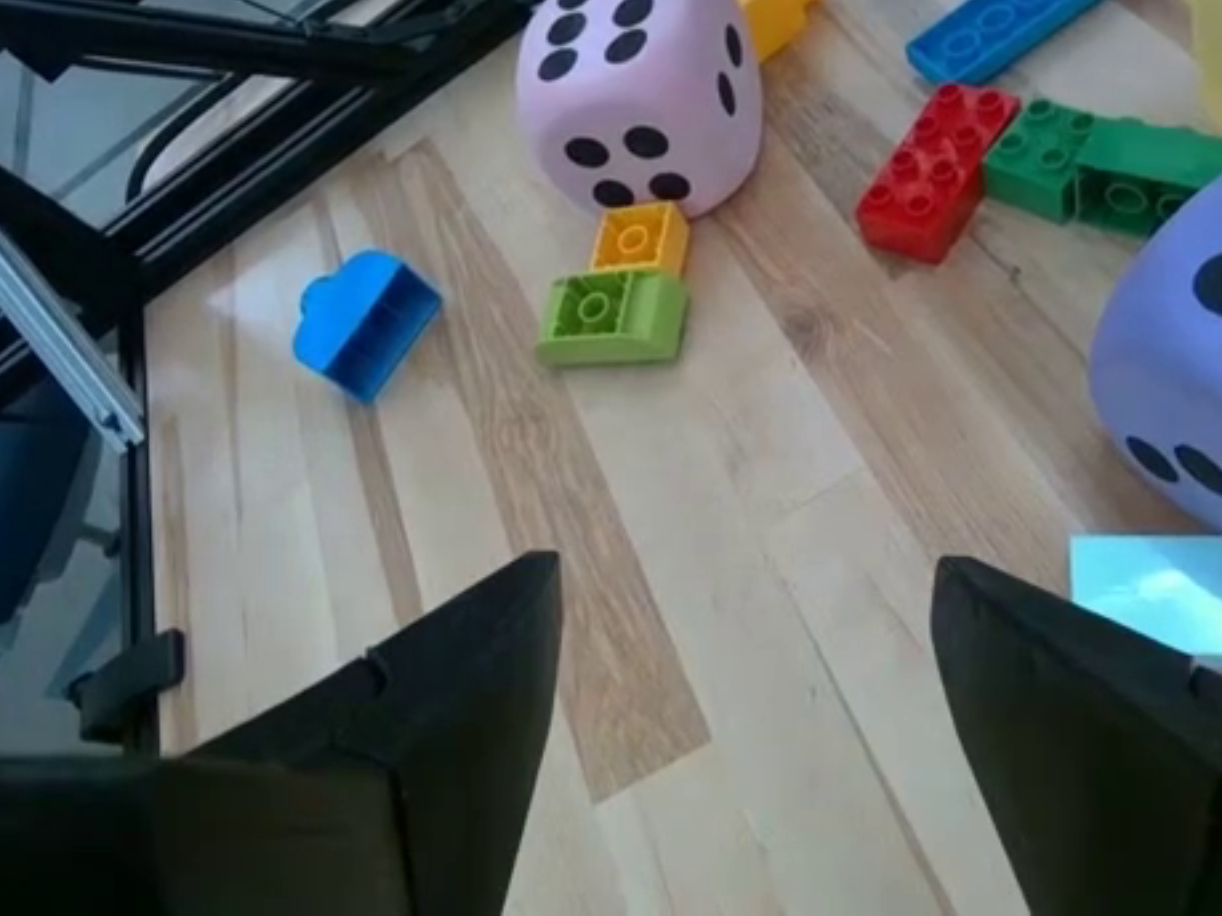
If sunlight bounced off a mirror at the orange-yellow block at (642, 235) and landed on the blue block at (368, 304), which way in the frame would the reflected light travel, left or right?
left
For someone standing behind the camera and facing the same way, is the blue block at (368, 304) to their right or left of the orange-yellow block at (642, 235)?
left
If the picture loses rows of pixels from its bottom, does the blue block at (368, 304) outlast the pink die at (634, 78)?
no
